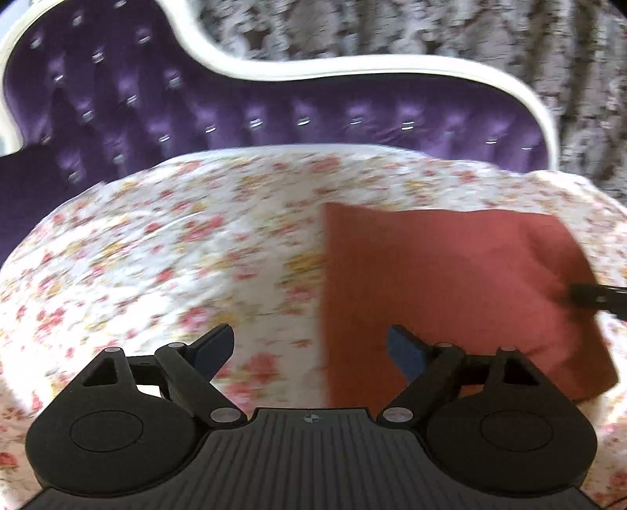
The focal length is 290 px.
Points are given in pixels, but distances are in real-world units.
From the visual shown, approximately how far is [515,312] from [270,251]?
0.236 m

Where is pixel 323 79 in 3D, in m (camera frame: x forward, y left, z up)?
(0.469, -0.023, 0.342)

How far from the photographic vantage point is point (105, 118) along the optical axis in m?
0.423

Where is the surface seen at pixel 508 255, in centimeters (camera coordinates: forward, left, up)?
(25.9, -20.7, 0.8)

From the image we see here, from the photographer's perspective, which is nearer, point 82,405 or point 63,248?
point 82,405

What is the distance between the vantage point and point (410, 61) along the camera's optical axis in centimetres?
43.8

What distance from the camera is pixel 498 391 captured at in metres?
0.062

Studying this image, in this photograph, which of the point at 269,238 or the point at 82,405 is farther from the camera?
the point at 269,238

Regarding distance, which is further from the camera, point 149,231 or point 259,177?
point 259,177

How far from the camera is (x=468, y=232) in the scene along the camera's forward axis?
283 millimetres

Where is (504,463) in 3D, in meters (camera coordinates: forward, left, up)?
(0.039, -0.039, -0.040)

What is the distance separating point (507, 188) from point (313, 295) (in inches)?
15.38

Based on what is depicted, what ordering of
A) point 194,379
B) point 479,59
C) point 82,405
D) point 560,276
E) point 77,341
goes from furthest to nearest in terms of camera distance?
point 479,59, point 560,276, point 77,341, point 194,379, point 82,405

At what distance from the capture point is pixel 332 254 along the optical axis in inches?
10.35

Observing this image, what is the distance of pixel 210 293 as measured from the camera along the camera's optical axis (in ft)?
0.783

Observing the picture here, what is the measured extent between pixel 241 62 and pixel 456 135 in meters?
0.444

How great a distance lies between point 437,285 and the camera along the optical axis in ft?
0.768

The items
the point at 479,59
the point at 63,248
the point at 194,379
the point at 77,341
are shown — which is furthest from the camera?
the point at 479,59

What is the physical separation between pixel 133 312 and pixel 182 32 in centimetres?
54.8

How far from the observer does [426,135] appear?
0.485 meters

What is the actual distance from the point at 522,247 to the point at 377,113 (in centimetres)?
35.2

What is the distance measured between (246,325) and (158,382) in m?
0.131

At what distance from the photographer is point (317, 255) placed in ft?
0.904
